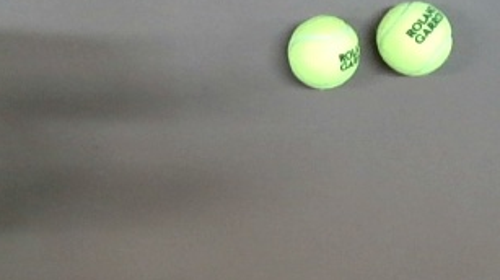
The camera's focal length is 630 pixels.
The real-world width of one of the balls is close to 67mm.
